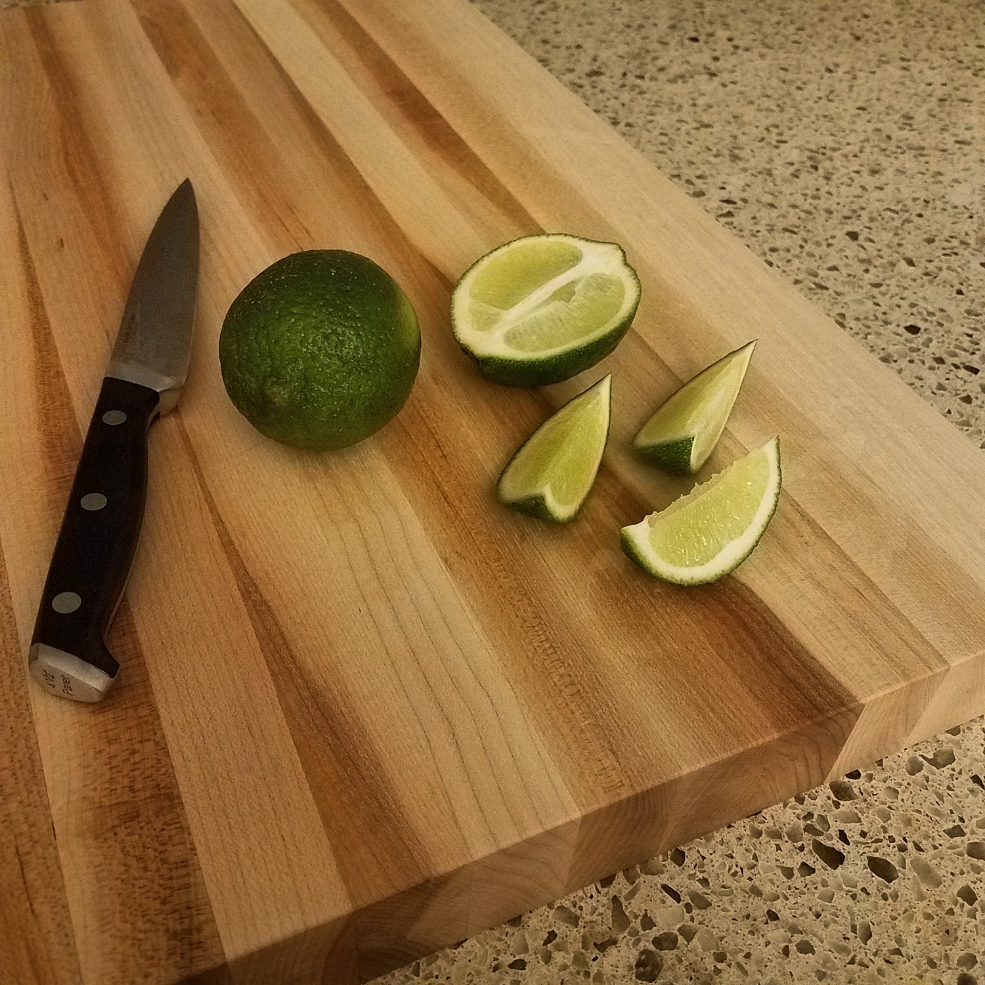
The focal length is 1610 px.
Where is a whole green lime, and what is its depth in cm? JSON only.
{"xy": [319, 350], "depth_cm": 45.7}
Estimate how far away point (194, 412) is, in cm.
51.1
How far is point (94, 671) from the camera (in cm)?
42.6
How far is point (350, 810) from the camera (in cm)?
42.2
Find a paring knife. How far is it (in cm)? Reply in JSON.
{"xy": [118, 460], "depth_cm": 47.2}
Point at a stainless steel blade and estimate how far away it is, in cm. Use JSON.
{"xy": [161, 303], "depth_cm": 53.4}
